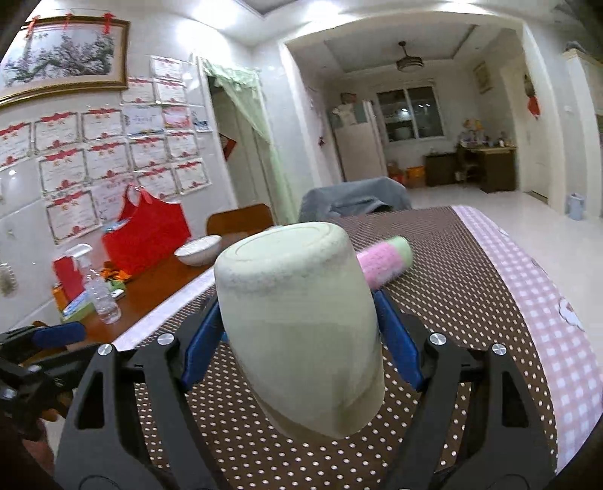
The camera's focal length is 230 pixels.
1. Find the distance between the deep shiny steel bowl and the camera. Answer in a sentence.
No deep shiny steel bowl in view, so I can't say.
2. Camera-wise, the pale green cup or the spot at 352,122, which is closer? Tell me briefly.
The pale green cup, by the look of it.
